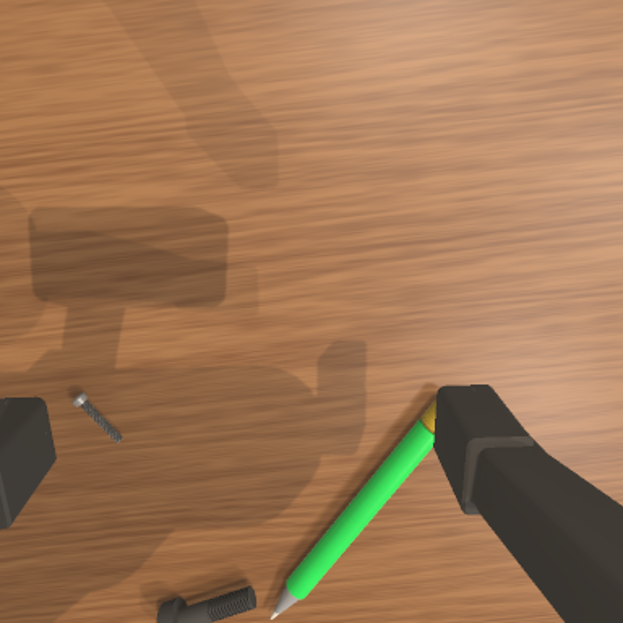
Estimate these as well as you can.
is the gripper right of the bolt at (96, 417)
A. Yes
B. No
A
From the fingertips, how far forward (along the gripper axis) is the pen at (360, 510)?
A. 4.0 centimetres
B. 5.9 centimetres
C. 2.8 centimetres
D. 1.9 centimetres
B
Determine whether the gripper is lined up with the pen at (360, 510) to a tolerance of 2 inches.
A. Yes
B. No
B
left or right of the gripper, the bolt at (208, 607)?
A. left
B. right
A
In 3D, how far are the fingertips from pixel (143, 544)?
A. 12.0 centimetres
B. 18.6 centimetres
A
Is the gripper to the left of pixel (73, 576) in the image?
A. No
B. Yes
A
